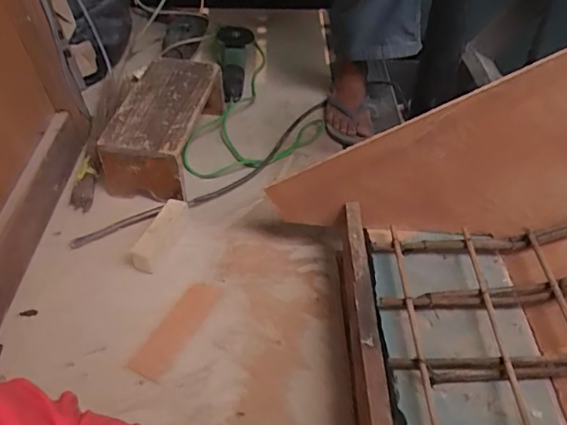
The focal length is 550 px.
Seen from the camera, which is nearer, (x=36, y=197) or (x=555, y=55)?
(x=555, y=55)

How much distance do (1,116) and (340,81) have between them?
0.836 meters

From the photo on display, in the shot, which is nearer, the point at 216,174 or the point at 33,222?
the point at 33,222

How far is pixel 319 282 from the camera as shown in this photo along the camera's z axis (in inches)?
41.10

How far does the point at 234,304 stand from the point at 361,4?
0.707m

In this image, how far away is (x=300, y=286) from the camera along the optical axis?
3.402ft

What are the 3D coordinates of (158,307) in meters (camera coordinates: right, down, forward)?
(-0.227, 0.172, 0.989)

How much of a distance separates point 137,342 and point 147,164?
349 mm

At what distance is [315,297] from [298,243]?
0.457ft

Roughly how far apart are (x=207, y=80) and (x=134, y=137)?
9.05 inches

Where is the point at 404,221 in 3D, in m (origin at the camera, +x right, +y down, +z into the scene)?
(0.219, 0.016, 0.993)

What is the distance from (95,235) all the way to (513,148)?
0.806 metres

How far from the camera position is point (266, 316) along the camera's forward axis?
98.5cm

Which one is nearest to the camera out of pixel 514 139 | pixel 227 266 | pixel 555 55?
pixel 555 55

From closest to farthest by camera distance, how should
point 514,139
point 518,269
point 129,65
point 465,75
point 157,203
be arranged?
point 514,139 → point 518,269 → point 157,203 → point 465,75 → point 129,65

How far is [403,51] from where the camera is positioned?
1.265m

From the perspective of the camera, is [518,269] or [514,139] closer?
[514,139]

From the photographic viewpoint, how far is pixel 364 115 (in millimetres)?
1375

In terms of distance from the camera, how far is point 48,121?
1.198 metres

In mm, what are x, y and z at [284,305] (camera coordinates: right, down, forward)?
(2, 171, 1005)

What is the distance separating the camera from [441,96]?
0.829 meters

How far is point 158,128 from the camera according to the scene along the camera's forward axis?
3.665ft

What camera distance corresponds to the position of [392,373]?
2.628 ft
